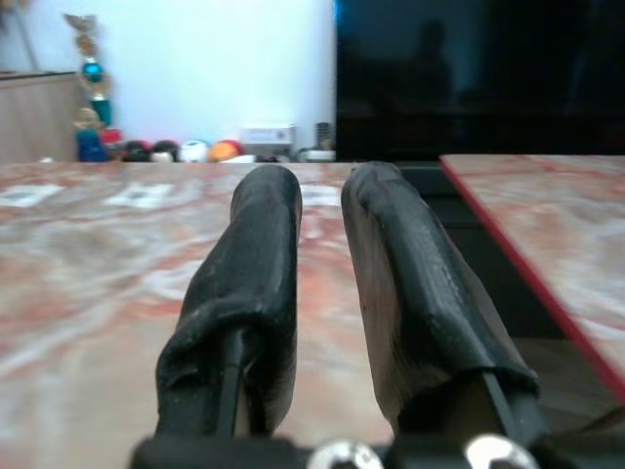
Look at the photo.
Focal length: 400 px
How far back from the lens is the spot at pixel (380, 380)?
Around 7.9 centimeters

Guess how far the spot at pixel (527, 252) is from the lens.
Around 46.0 centimeters

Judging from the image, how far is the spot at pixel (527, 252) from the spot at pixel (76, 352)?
Around 47.7 centimeters

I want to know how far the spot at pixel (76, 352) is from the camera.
Around 33.4 centimeters

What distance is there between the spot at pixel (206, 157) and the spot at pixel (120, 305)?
Around 99.5 centimeters

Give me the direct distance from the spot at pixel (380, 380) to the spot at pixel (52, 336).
Around 37.2 centimeters

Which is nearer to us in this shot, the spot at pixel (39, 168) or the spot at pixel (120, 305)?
The spot at pixel (120, 305)

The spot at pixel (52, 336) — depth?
Around 35.3 centimeters

